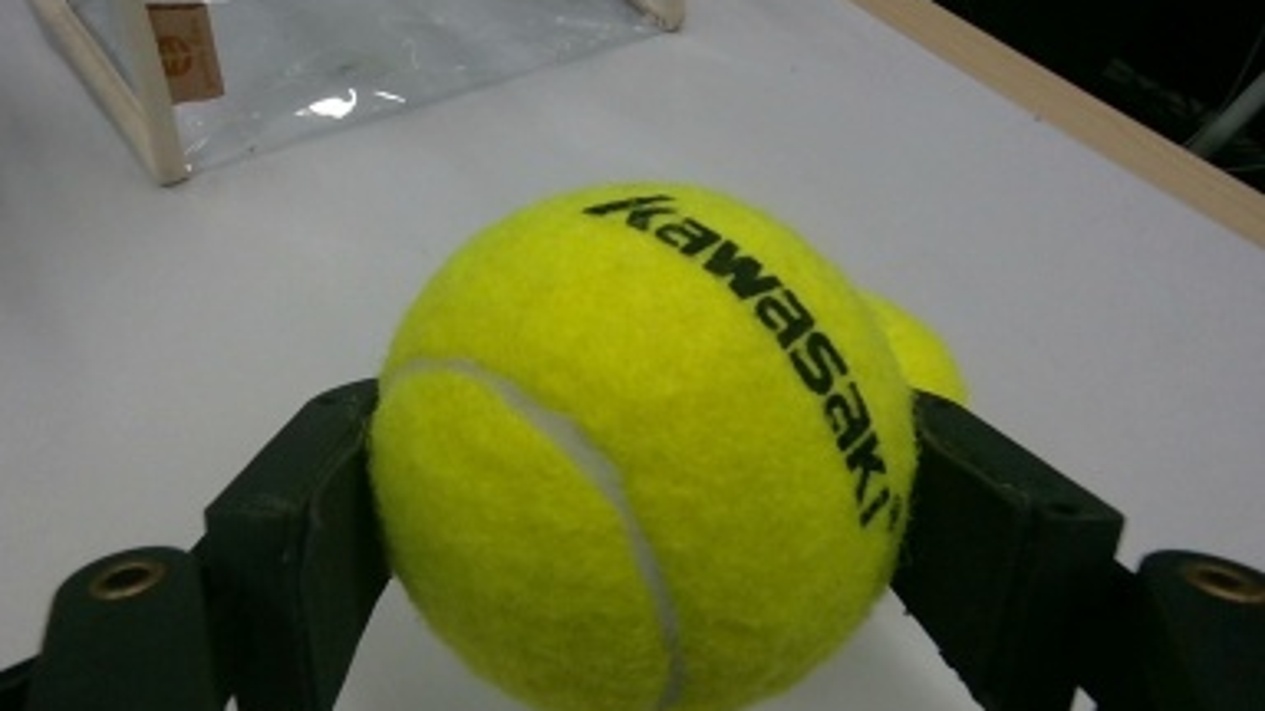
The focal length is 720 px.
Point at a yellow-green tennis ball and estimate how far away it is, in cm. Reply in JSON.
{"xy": [647, 439], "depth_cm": 6.5}
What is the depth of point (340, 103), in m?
0.290
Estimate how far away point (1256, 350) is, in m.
0.267
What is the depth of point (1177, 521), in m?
0.218
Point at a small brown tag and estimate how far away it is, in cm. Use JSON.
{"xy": [186, 64], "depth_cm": 22.9}
